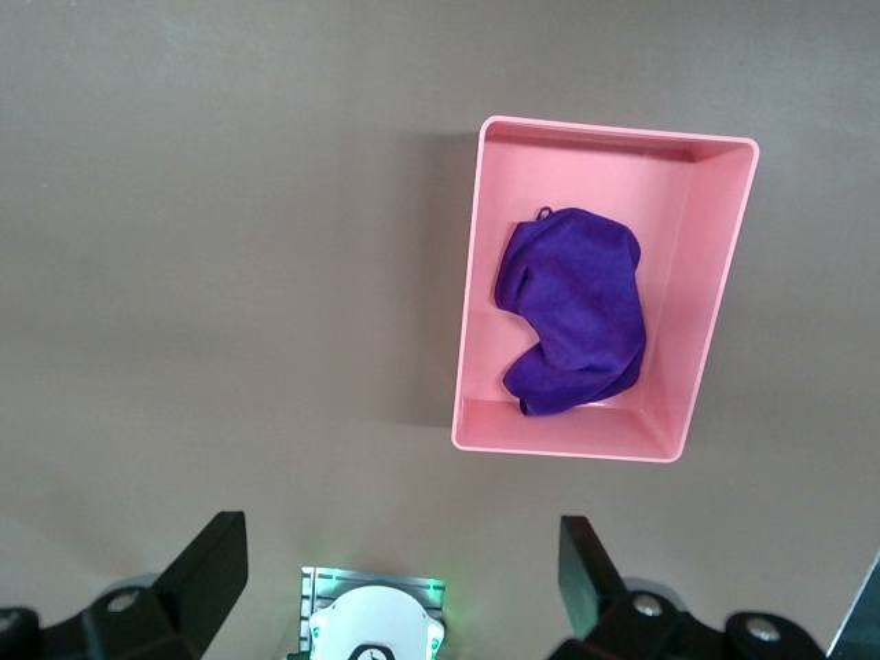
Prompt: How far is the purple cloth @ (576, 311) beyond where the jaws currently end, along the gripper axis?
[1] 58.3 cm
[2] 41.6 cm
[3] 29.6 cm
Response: 2

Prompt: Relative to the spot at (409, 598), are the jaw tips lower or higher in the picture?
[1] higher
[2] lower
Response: 1

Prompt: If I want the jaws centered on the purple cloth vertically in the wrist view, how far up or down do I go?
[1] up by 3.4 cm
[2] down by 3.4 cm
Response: 1

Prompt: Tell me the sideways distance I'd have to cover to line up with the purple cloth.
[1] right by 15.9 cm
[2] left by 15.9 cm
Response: 1

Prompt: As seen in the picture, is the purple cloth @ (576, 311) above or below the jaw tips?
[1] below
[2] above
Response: 2

